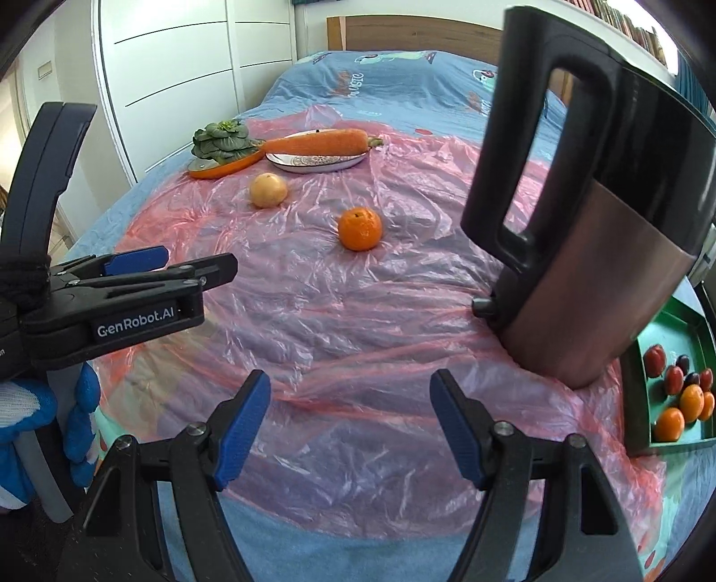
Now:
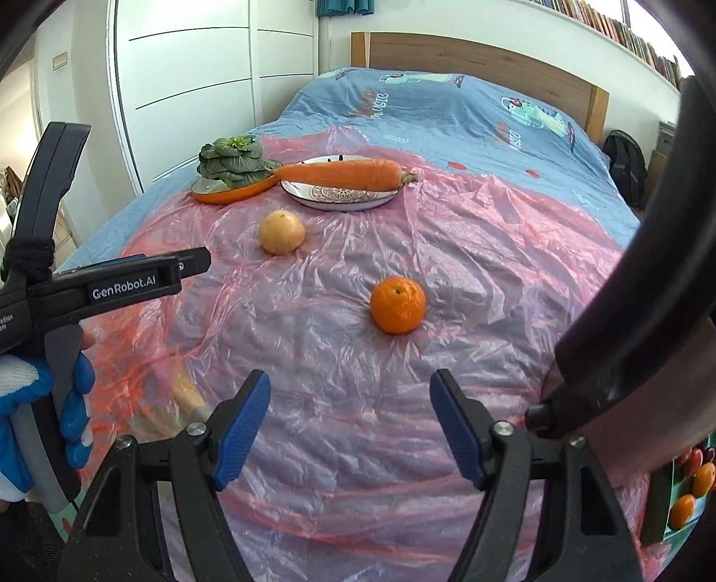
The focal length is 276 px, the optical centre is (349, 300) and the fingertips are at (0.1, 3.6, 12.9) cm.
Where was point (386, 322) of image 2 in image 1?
[350, 240]
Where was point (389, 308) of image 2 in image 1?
[351, 229]
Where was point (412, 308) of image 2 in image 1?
[369, 227]
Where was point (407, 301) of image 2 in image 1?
[364, 221]
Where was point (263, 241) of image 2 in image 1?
[253, 199]
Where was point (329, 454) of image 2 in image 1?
[306, 334]
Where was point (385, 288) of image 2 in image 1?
[347, 215]
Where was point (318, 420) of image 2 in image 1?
[298, 312]
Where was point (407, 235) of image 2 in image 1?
[370, 183]
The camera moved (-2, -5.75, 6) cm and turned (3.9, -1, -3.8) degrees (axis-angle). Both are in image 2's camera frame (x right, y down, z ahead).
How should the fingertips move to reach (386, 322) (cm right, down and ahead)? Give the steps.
Same point in image 1: (350, 240)
Lens distortion: small
Corrected for the turn = (350, 240) rotated by (-3.9, 1, 3.8) degrees = (358, 260)
Parallax in y = 260 - 322 = -62 px
Pixels from centre = 260 - 300 = -40 px
Depth = (focal length * move down - pixels from centre * move ahead) / parallax = (276 * (-5.75) - (-40) * 6) / (-62) = (-1587 - (-240)) / (-62) = -1347 / (-62) = 21.7 cm
Right of the camera = (x - centre x) * depth / focal length = (386 - 349) * 21.7 / 276 = 2.9 cm
Down from the camera = (y - centre y) * depth / focal length = (322 - 300) * 21.7 / 276 = 1.7 cm
From the fingertips = (right, down, depth) - fingertips = (2.9, 1.7, 21.7) - (0.1, 3.6, 12.9) = (2.8, -1.9, 8.8) cm
Would the fingertips close on that exact spot? no
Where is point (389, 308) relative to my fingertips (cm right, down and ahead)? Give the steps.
Same point in image 1: (351, 229)
Lens distortion: small
Corrected for the turn = (351, 229) rotated by (-3.9, 1, 3.8) degrees = (360, 249)
Parallax in y = 249 - 308 = -59 px
Pixels from centre = 249 - 300 = -51 px
Depth = (focal length * move down - pixels from centre * move ahead) / parallax = (276 * (-5.75) - (-51) * 6) / (-59) = (-1587 - (-306)) / (-59) = -1281 / (-59) = 21.7 cm
Right of the camera = (x - centre x) * depth / focal length = (389 - 349) * 21.7 / 276 = 3.1 cm
Down from the camera = (y - centre y) * depth / focal length = (308 - 300) * 21.7 / 276 = 0.6 cm
From the fingertips = (right, down, depth) - fingertips = (3.1, 0.6, 21.7) - (0.1, 3.6, 12.9) = (3.0, -3.0, 8.8) cm
Would the fingertips close on that exact spot? no
